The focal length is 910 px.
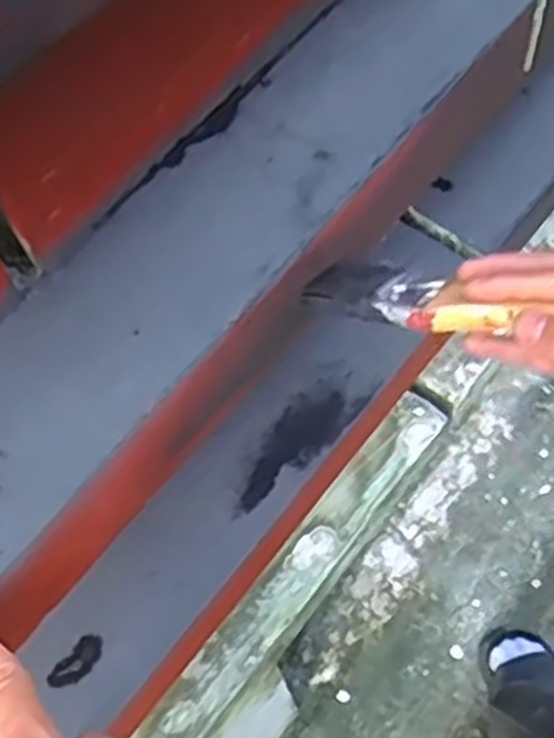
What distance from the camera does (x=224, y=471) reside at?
725 millimetres

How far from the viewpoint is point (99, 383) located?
448 millimetres

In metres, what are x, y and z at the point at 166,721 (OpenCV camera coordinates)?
(-0.109, 0.354, 0.905)

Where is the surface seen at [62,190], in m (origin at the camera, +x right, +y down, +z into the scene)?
(-0.099, -0.082, 0.458)

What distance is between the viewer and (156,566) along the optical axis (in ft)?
2.282

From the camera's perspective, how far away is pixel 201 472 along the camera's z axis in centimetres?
72.5

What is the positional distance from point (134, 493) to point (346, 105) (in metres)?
0.245

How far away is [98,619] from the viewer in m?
0.680

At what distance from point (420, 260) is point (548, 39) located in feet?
0.928

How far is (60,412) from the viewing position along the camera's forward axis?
0.441m

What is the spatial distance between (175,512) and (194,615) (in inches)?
3.18

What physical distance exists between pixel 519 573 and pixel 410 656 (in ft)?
0.787

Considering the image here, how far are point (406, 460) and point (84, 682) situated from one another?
1.569ft

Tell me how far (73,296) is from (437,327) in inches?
7.12

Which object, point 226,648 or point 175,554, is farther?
point 226,648

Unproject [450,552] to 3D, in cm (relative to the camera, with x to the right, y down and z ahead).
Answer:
(29.4, 31.4, 150.2)

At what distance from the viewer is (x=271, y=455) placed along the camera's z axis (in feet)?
2.374

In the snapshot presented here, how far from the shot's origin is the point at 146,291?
47.4 centimetres

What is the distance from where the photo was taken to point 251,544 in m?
0.711
